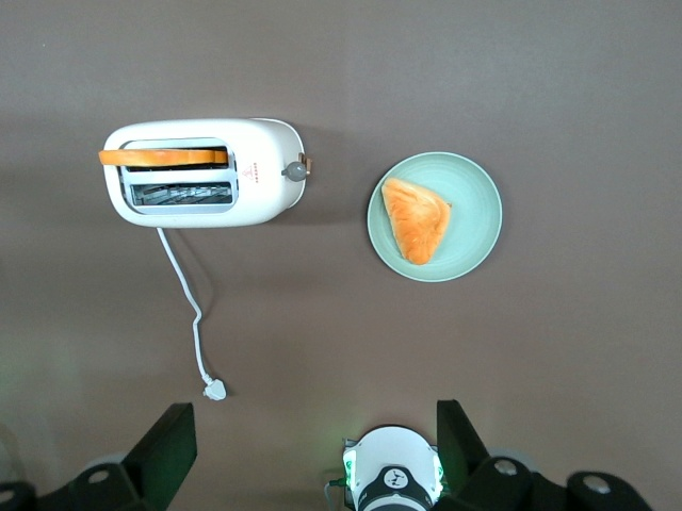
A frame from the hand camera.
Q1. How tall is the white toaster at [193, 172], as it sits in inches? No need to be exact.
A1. 9 in

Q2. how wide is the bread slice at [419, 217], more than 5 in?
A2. Nope

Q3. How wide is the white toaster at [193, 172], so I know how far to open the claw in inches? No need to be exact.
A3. 5 in

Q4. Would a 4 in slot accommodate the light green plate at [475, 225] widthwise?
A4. Nope

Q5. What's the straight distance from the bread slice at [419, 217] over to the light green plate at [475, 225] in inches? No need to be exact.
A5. 4 in

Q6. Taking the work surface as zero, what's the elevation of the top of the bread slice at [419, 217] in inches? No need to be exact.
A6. 2 in

